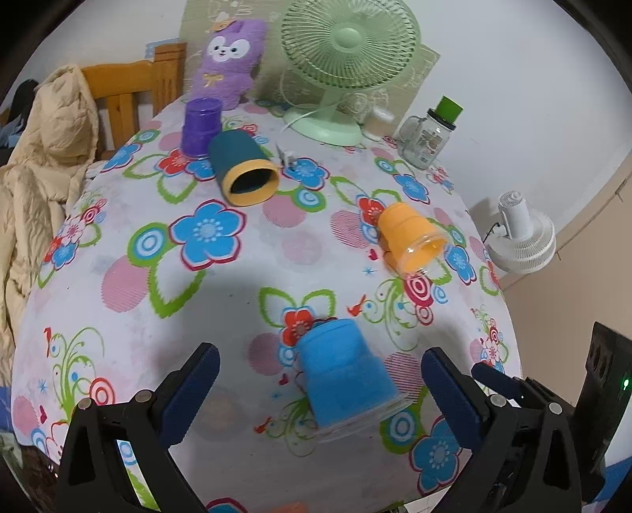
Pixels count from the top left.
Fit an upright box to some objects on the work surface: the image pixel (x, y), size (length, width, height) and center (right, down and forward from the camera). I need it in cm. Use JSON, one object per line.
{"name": "blue plastic cup", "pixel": [349, 390], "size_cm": [7.8, 5.3, 7.2], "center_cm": [1.4, 8.8, 15.9]}

